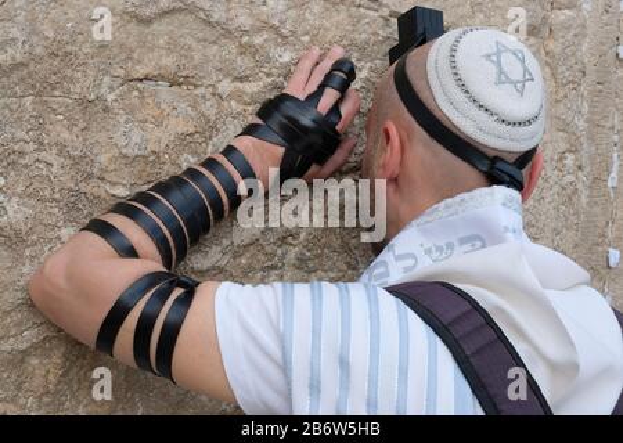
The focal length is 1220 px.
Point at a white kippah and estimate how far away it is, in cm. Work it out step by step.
Position in the image: (489, 87)
Opposite edges: (443, 35), (537, 144)
Size in pixels = sqrt((537 - 443)**2 + (144 - 35)**2) = 144 px
Actual size ~ 16.0 cm
Depth = focal length * actual size / size in pixels = 1220 * 16.0 / 144 = 135.6 cm
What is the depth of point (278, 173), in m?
1.461
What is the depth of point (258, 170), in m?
1.439
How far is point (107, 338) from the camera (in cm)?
127.2
